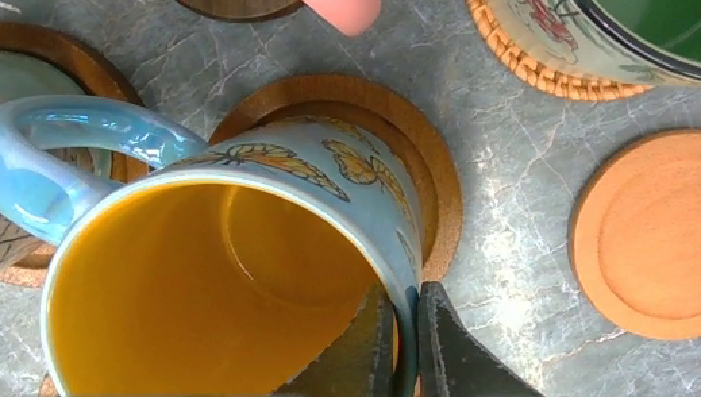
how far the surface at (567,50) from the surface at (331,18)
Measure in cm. Looks like 6.2 cm.
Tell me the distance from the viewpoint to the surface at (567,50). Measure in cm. I'd estimate 15.0 cm.
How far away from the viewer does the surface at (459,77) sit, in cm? Estimated at 23.2 cm.
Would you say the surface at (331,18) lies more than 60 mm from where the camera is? yes
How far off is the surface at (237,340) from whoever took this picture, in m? Around 0.183 m.
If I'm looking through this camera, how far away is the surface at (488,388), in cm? Around 7.8 cm.
